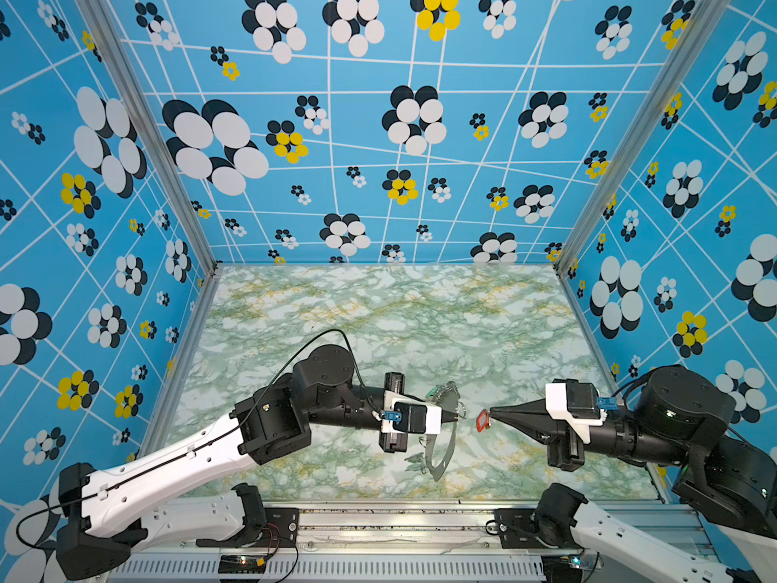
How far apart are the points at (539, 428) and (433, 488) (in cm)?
44.4
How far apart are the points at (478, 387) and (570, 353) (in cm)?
29.3
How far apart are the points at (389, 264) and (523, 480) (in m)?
0.730
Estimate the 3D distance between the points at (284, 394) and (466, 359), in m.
0.641
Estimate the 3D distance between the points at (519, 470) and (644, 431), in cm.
46.9
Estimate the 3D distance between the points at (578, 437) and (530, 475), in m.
0.470
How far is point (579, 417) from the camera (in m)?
0.385
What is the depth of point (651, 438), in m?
0.415
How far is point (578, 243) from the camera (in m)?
1.153
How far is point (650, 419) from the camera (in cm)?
39.2
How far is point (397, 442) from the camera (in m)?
0.466
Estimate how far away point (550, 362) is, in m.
0.992
